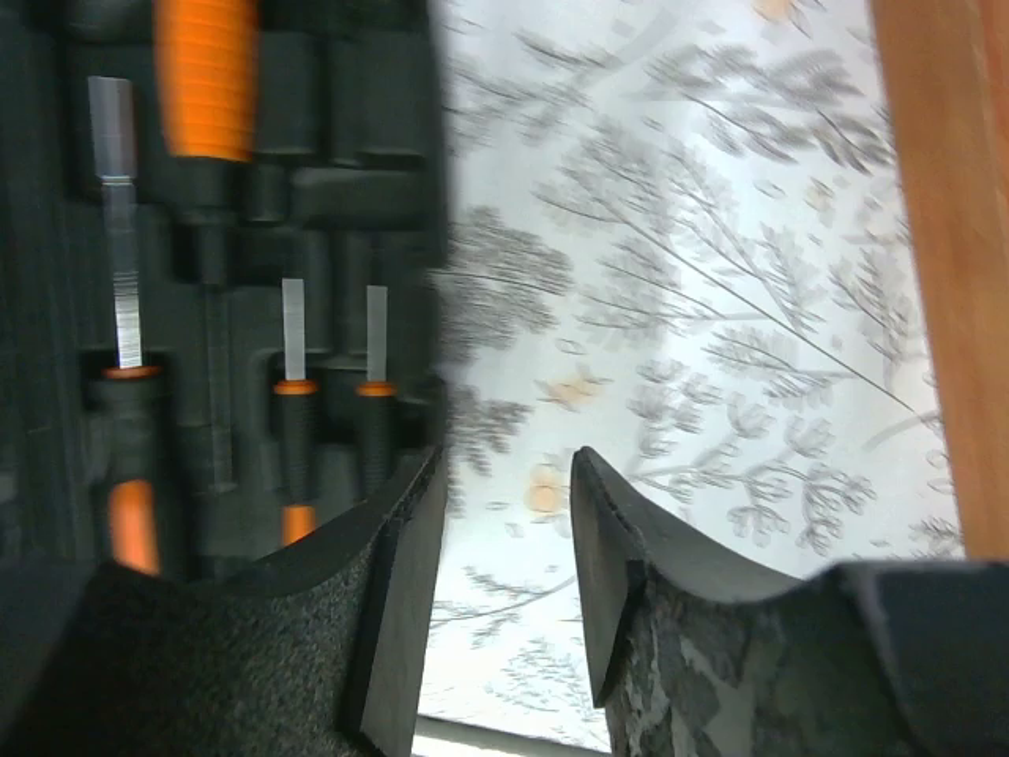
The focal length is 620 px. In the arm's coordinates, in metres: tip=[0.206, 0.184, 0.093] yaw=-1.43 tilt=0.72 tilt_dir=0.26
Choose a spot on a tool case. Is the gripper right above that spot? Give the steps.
Tool case: pixel (338, 193)
Going straight down, the gripper lands at: (535, 396)
Offset right in the picture ~ -0.064 m
Offset up in the picture ~ 0.074 m
Picture right, in the arm's axes = (cos(yaw), sin(yaw)) = (cos(-1.43), sin(-1.43)) = (0.140, -0.990)
Picture up, in the arm's axes = (-sin(yaw), cos(yaw)) = (0.990, 0.140)
Move = offset right * picture right + offset up * picture up = -0.064 * (0.140, -0.990) + 0.074 * (0.990, 0.140) = (0.064, 0.074) m
Target = tip + move = (0.206, 0.184) + (0.064, 0.074) = (0.270, 0.258) m
Distance to move = sqrt(0.064**2 + 0.074**2) = 0.098 m
Lined up (within 0.02 m)? 0.098 >= 0.02, so no
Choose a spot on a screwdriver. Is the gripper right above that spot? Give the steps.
Screwdriver: pixel (295, 393)
Going straight down, the gripper lands at: (535, 396)
Offset right in the picture ~ -0.083 m
Offset up in the picture ~ 0.006 m
Picture right, in the arm's axes = (cos(yaw), sin(yaw)) = (cos(-1.43), sin(-1.43)) = (0.140, -0.990)
Picture up, in the arm's axes = (-sin(yaw), cos(yaw)) = (0.990, 0.140)
Move = offset right * picture right + offset up * picture up = -0.083 * (0.140, -0.990) + 0.006 * (0.990, 0.140) = (-0.006, 0.083) m
Target = tip + move = (0.206, 0.184) + (-0.006, 0.083) = (0.200, 0.267) m
Distance to move = sqrt((-0.006)**2 + 0.083**2) = 0.083 m
Lined up (within 0.02 m)? 0.083 >= 0.02, so no
